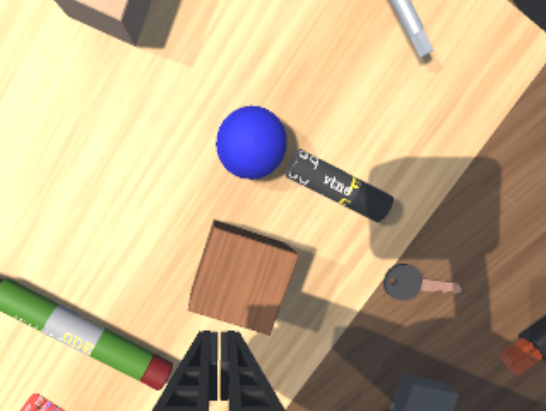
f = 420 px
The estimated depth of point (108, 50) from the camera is 19.3 centimetres.
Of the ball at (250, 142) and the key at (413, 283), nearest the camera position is the ball.
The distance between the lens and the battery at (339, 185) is 19.9 centimetres.
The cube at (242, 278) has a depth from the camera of 17.1 centimetres.
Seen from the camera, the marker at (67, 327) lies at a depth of 18.1 centimetres.
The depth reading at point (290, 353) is 21.5 centimetres.
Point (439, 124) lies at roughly 22.0 centimetres from the camera.
